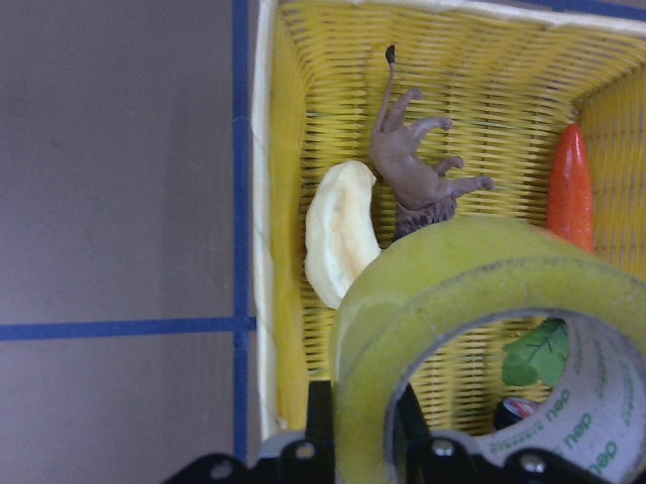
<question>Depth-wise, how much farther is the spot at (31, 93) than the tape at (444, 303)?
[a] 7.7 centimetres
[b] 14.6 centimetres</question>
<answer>b</answer>
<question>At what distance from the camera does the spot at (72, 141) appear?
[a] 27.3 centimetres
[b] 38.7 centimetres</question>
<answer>a</answer>
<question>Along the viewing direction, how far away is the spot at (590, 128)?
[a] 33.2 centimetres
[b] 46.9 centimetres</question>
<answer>a</answer>
